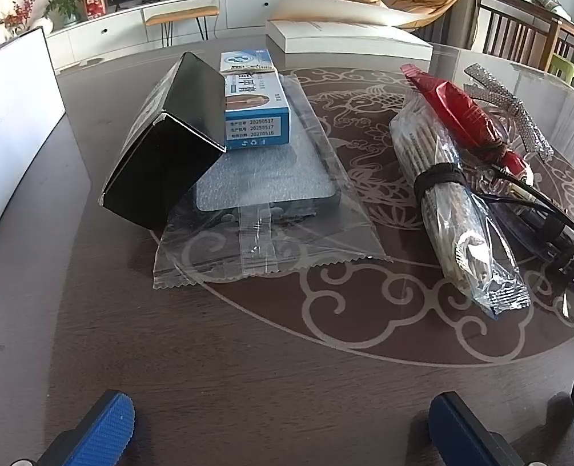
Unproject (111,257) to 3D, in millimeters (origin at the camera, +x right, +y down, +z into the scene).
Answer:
(-86, 10, 157)

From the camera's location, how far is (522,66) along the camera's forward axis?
0.57 metres

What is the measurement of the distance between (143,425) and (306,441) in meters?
0.06

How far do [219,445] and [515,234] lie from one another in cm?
18.3

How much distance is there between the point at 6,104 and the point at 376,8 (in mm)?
465

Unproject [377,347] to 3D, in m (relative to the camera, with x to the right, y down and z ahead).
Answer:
(0.035, 0.043, 0.127)

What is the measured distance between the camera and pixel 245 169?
188mm

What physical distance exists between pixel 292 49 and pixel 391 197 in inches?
11.77

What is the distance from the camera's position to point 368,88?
1.047ft

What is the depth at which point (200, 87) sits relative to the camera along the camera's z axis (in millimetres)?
170

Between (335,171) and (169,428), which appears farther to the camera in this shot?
(335,171)

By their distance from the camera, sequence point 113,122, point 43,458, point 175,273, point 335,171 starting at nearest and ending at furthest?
point 43,458 < point 175,273 < point 335,171 < point 113,122

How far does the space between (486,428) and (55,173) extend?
0.30 metres

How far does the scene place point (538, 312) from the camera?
0.14 metres

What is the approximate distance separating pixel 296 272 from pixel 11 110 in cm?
23.4

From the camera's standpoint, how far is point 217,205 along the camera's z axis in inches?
6.57

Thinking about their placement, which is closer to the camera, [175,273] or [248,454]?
[248,454]

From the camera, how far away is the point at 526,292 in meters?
0.14

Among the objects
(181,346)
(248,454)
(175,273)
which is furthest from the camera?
(175,273)

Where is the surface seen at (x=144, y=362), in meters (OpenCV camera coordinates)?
(-0.054, 0.048, 0.119)

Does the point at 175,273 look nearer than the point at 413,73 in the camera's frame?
Yes

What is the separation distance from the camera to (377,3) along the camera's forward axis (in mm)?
1606

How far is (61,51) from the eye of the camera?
213.6cm
